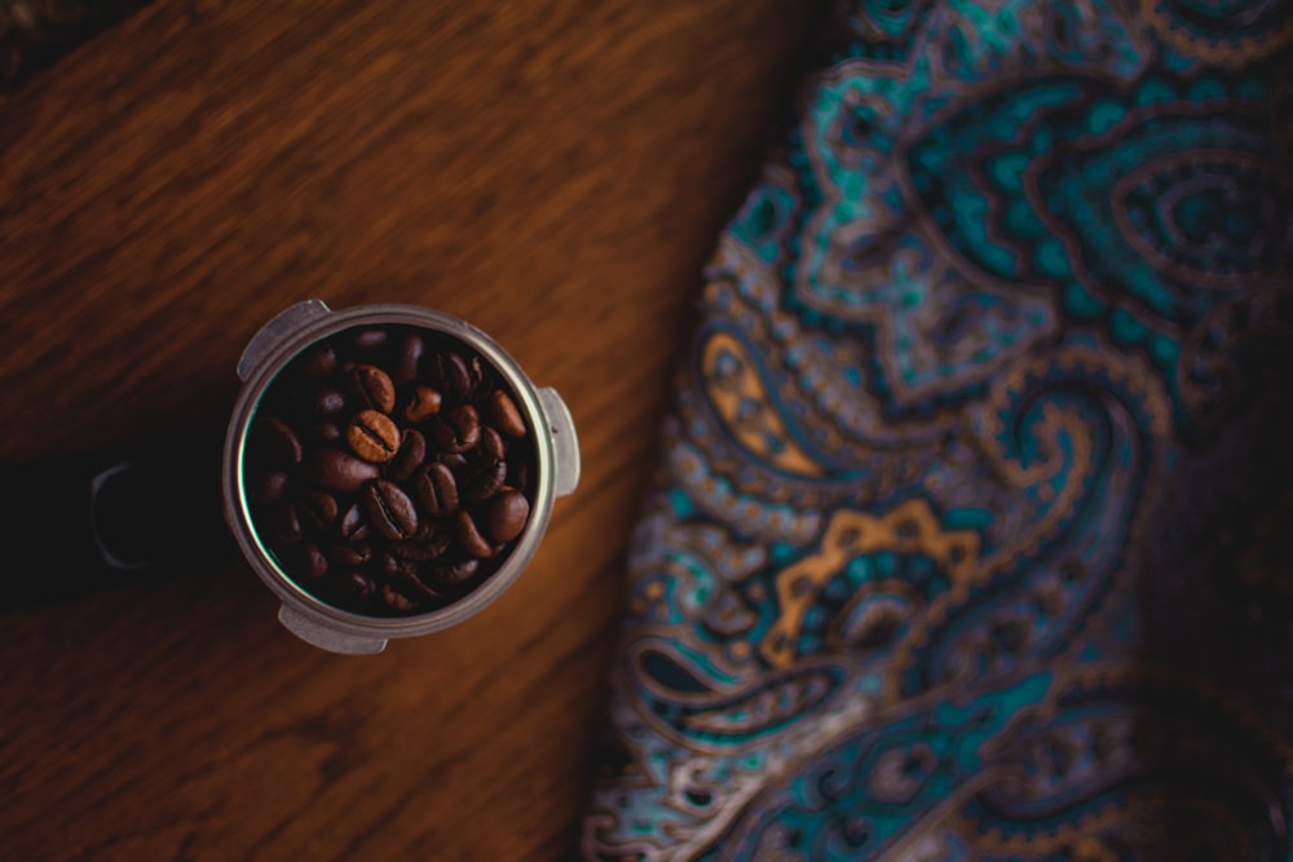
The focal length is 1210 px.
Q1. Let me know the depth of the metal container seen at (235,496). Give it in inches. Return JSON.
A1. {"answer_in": 10}

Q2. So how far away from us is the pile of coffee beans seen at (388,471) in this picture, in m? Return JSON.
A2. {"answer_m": 0.24}

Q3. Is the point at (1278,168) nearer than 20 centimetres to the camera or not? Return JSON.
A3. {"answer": false}

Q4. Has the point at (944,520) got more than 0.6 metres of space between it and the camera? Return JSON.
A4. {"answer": false}

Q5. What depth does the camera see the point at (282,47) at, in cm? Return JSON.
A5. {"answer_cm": 31}

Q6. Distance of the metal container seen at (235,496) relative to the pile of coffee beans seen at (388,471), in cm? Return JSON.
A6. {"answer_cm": 3}

